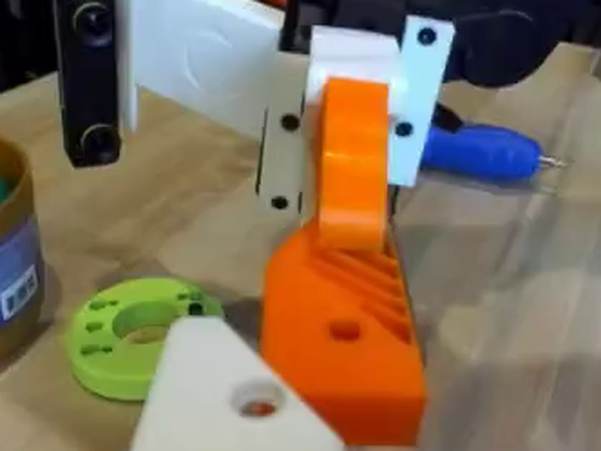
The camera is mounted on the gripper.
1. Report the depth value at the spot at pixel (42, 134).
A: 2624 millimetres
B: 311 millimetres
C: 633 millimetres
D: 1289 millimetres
C: 633 millimetres
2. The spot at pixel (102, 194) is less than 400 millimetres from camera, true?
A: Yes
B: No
B: No
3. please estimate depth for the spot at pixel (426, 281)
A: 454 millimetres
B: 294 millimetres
A: 454 millimetres
